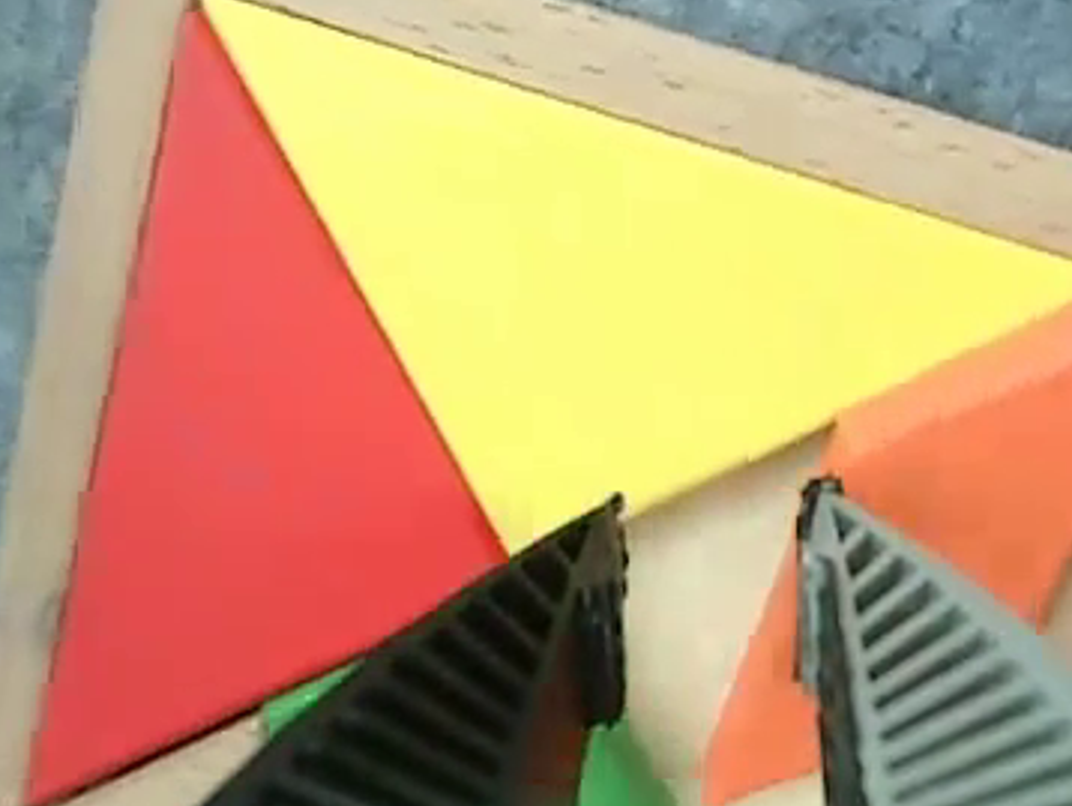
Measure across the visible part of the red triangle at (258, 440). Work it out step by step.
True span ~ 4.2 cm
Opposite edges: (105, 408), (466, 484)
Apparent span = sqrt((466 - 105)**2 + (484 - 408)**2) = 369 px
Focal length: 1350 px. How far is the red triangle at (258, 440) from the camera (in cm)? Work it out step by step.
Distance from the camera = focal length * true span / apparent span = 1350 * 4.2 / 369 = 15.4 cm
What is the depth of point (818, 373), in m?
0.138
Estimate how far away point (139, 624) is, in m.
0.156
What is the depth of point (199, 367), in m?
0.148
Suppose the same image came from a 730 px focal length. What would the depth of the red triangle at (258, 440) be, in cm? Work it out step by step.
Distance from the camera = focal length * true span / apparent span = 730 * 4.2 / 369 = 8.3 cm
